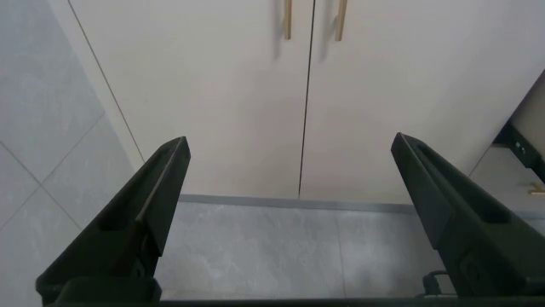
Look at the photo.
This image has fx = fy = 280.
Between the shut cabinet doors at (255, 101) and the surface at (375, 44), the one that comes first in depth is the surface at (375, 44).
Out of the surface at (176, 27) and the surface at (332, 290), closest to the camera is the surface at (176, 27).
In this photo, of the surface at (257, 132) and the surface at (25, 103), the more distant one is the surface at (257, 132).
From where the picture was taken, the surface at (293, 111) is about 556mm away.
